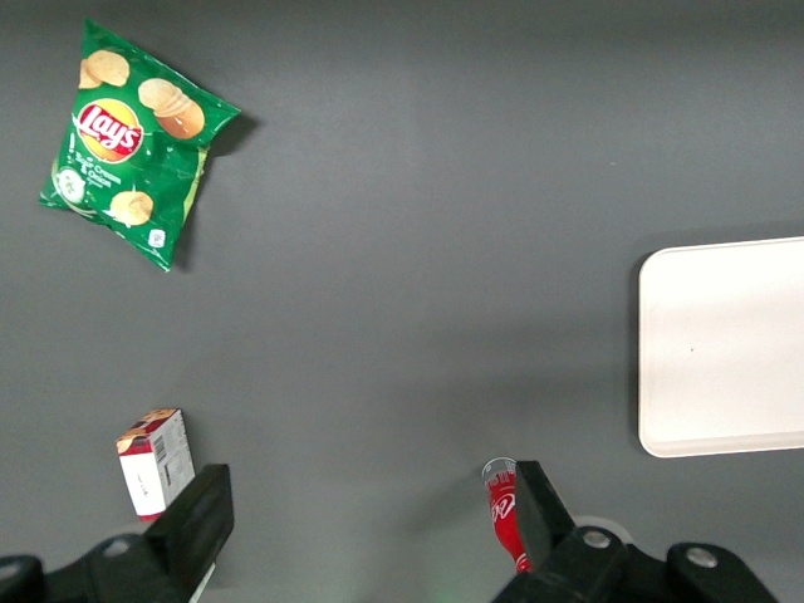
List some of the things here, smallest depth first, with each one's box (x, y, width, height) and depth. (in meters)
green chip bag: [40, 20, 199, 250]; 0.499 m
white red carton: [117, 408, 78, 113]; 0.556 m
white tray: [639, 237, 165, 220]; 0.590 m

